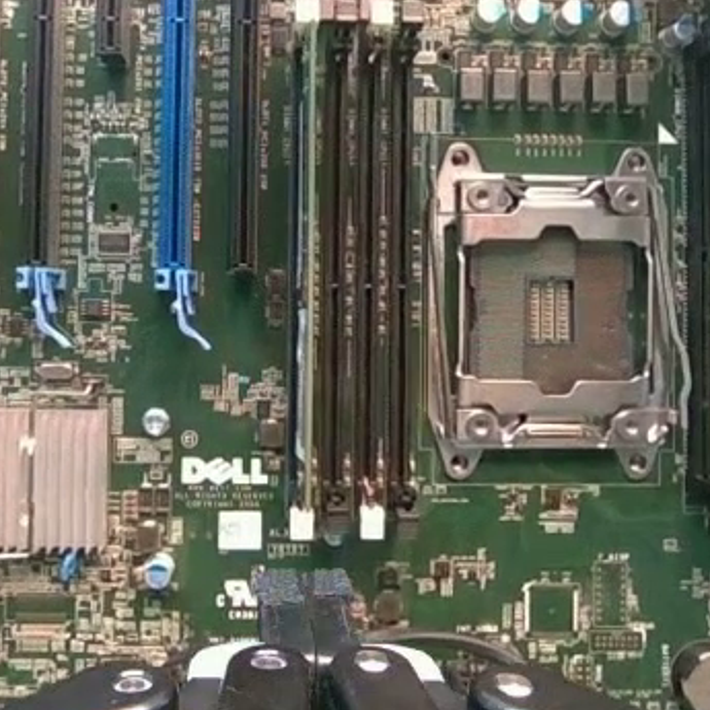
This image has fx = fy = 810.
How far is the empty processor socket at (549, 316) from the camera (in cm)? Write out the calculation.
True size: about 8.4 cm
Edges: (549, 175), (549, 449)
Apparent size = 449 - 175 = 274 px
Distance from the camera = focal length * true size / apparent size = 810 * 8.4 / 274 = 24.8 cm
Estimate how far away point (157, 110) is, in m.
0.25
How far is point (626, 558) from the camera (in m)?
0.25
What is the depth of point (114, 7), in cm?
24.3
